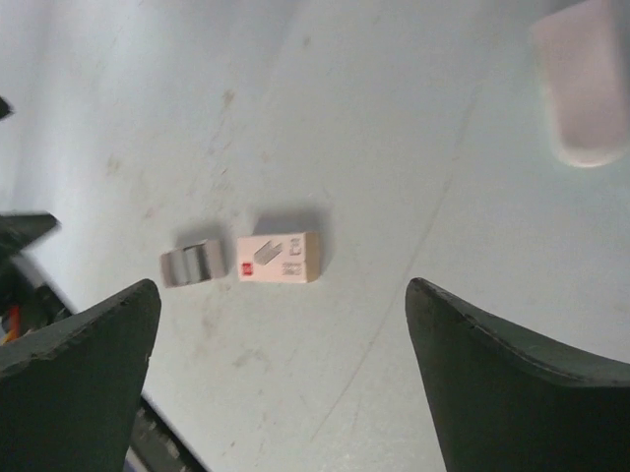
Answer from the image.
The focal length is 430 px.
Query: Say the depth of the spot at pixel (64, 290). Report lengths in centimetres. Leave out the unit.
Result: 43.5
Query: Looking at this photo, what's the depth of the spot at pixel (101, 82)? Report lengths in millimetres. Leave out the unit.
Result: 381
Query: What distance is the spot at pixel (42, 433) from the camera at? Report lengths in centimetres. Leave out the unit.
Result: 7.5
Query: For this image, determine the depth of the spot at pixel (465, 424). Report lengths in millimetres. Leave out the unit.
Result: 103
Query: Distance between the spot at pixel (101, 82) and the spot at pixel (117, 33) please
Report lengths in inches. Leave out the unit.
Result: 1.8
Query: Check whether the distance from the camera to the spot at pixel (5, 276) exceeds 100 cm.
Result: No.
